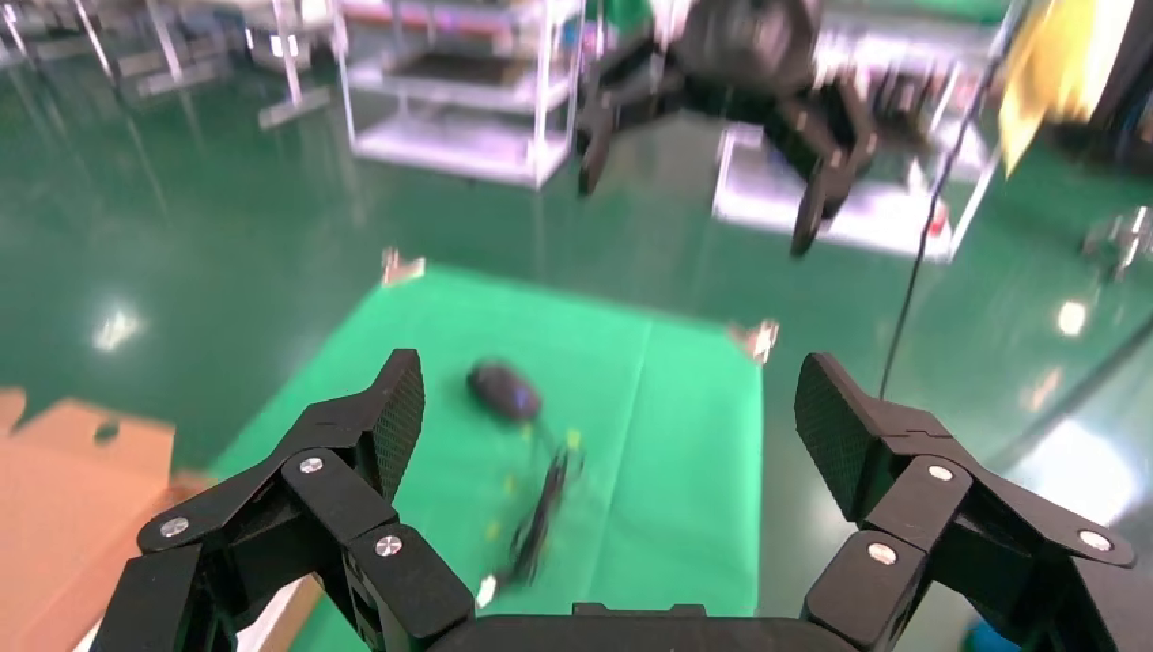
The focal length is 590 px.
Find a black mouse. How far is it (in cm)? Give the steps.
Position in the image: (505, 389)
Edges: (475, 364), (533, 421)
Size in pixels = sqrt((533 - 475)^2 + (421 - 364)^2) = 81 px
Actual size: about 9.4 cm
Depth = focal length * actual size / size in pixels = 590 * 9.4 / 81 = 68.5 cm
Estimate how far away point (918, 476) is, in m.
0.104
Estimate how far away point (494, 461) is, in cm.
61.4
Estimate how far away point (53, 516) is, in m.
0.533
